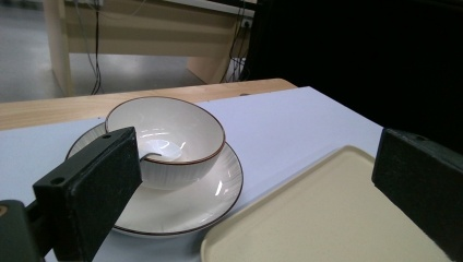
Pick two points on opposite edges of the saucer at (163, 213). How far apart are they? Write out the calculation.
Real span ≈ 13.8 cm
Opposite edges: (119, 232), (242, 172)
Span in pixels = √((242 − 119)² + (232 − 172)²) = 137 px
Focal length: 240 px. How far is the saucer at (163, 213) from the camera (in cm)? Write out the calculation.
Distance = focal length × real span ÷ span in pixels = 240 × 13.8 ÷ 137 = 24.2 cm
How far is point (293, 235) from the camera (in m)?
0.256
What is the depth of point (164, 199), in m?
0.244
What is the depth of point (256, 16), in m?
1.580
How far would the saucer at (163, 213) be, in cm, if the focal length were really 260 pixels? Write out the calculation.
Distance = focal length × real span ÷ span in pixels = 260 × 13.8 ÷ 137 = 26.2 cm
